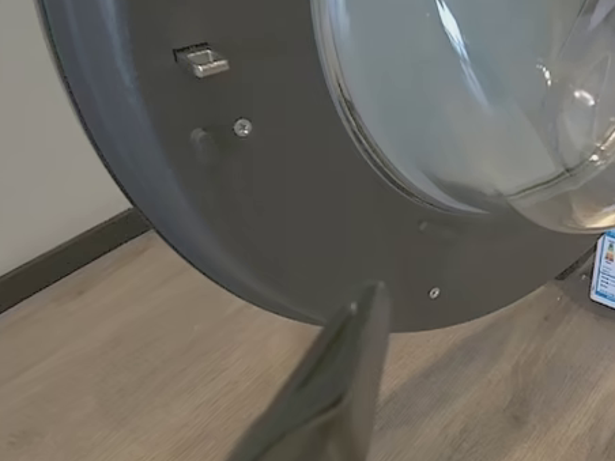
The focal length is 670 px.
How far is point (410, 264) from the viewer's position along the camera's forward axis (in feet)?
1.248

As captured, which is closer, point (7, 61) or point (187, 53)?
point (187, 53)

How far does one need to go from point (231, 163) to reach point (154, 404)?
2.002 feet

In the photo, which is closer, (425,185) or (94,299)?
(425,185)

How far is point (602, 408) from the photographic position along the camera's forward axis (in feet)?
2.201

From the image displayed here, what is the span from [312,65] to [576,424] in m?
0.542

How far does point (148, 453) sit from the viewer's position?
31.09 inches

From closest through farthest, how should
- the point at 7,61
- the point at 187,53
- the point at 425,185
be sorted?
the point at 187,53, the point at 425,185, the point at 7,61

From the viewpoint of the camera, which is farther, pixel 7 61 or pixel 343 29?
pixel 7 61

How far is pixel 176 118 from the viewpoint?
0.271m

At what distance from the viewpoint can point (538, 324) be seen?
2.602 ft

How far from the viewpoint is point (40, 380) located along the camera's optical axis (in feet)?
3.013

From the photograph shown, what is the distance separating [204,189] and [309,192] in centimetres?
4.8

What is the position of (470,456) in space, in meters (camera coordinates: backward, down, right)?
(-0.675, 0.235, 0.162)

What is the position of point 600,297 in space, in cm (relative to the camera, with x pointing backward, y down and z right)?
(-75.5, 8.5, 34.7)

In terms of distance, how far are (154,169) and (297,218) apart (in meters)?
0.068

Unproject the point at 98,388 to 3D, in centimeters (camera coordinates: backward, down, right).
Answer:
(-88.5, 18.4, -23.2)

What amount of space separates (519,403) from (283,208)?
0.501 meters

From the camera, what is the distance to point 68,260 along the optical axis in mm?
1068

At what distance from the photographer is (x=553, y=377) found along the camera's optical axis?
724 millimetres

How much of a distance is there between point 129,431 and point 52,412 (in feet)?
0.348

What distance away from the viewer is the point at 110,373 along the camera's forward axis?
899mm

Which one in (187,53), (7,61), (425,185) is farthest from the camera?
(7,61)
